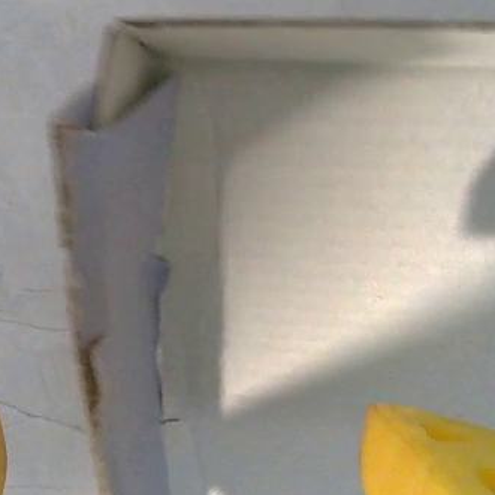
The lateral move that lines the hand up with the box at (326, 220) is 4 centimeters right.
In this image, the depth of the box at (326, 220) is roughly 17 centimeters.
